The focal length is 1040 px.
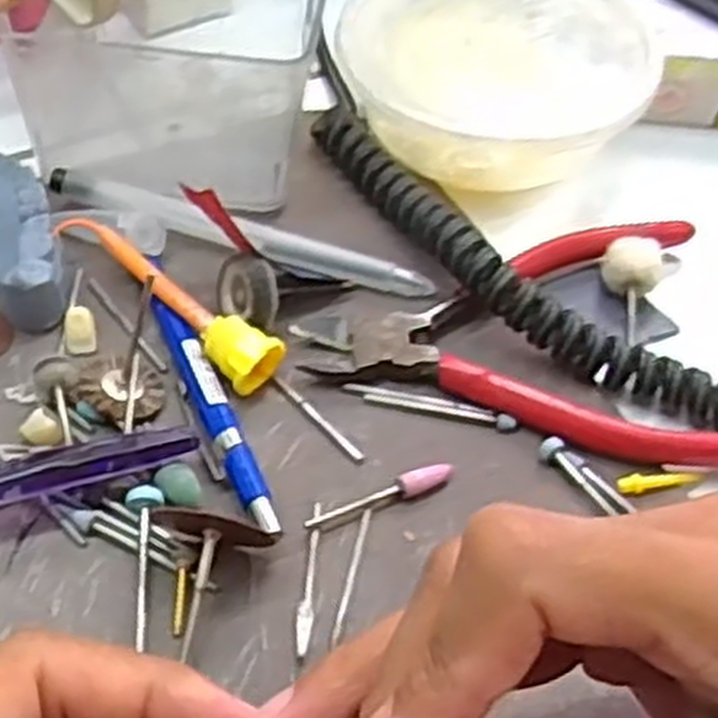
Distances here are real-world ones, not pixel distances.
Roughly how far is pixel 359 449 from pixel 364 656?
9.2 centimetres

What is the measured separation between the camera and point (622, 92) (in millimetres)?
350

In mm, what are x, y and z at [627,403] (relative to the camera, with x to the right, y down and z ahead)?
(76, 13, 309)

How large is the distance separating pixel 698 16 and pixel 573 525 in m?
0.278

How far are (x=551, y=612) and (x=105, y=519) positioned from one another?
13.9 centimetres

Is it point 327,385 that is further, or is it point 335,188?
point 335,188

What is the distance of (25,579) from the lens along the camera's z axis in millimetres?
255

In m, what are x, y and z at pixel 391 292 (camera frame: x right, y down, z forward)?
(0.010, -0.020, 0.328)

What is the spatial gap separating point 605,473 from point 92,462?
0.450 ft

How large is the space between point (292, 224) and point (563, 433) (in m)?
0.117

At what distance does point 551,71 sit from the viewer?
367 mm

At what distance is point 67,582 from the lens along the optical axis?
255 millimetres

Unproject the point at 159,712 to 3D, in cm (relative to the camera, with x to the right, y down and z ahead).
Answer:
(-3.5, 6.2, 17.8)

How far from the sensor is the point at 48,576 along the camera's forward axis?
0.256 meters

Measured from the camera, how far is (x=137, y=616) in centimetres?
25.0

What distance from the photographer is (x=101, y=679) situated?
0.575ft

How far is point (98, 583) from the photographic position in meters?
0.256

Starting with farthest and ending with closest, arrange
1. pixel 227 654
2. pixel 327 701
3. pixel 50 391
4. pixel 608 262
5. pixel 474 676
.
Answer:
pixel 608 262, pixel 50 391, pixel 227 654, pixel 327 701, pixel 474 676

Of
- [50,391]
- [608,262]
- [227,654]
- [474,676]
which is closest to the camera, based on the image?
[474,676]

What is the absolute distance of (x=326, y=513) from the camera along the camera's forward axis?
275 mm

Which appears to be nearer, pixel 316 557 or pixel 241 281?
pixel 316 557

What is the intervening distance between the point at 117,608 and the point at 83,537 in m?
0.022
